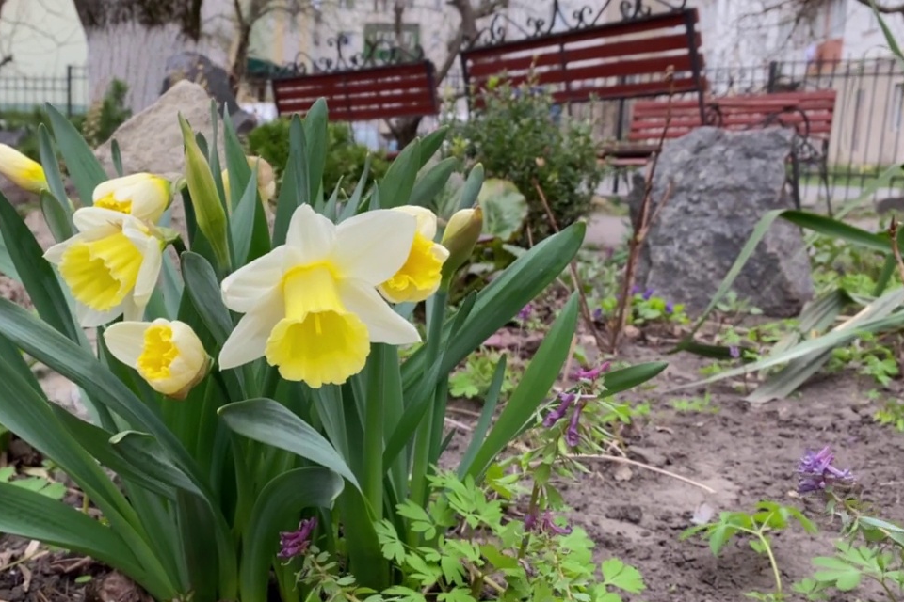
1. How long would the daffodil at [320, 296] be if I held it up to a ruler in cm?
about 10.1 cm
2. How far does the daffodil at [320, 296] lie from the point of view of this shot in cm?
about 47.4 cm
